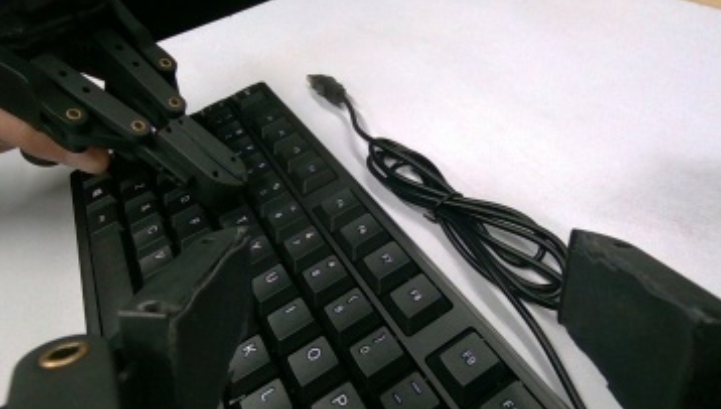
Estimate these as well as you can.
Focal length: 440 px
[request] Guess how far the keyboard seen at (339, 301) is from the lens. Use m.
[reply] I'd estimate 0.155 metres.
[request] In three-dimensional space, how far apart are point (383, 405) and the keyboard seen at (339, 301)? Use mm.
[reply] I get 40 millimetres.
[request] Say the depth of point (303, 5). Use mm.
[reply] About 422 millimetres.
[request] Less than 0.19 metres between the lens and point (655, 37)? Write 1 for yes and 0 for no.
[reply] 0
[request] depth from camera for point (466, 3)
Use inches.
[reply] Looks like 14.1 inches.
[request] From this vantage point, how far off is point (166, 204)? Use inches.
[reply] Maybe 8.5 inches.
